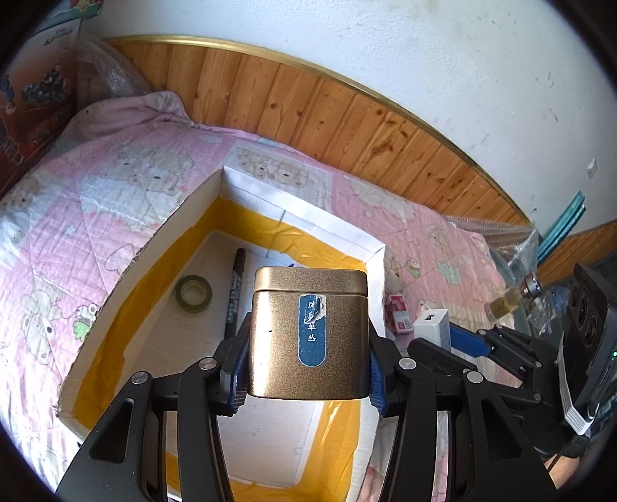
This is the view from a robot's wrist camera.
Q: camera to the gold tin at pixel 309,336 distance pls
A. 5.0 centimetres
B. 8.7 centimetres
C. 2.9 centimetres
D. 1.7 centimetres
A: B. 8.7 centimetres
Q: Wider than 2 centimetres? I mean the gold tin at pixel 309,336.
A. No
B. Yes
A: B. Yes
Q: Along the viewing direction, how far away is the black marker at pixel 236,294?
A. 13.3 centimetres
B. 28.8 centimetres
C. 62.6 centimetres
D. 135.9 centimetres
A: B. 28.8 centimetres
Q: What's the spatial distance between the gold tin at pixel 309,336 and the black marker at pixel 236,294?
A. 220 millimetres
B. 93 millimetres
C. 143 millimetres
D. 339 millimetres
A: A. 220 millimetres
